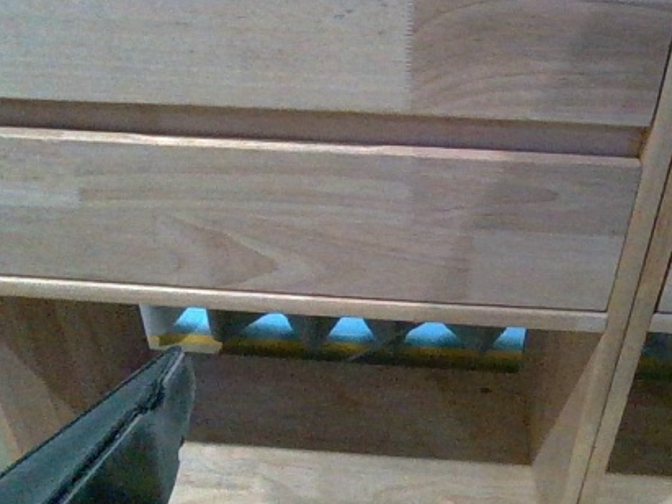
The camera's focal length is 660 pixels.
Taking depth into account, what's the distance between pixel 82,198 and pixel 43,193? 1.2 in
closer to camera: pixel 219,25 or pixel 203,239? pixel 219,25
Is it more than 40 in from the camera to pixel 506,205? no
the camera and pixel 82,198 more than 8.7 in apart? yes
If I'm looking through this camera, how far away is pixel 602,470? 23.6 in
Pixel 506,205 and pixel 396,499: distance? 17.4 in
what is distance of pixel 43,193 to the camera 19.8 in
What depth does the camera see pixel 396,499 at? 29.6 in
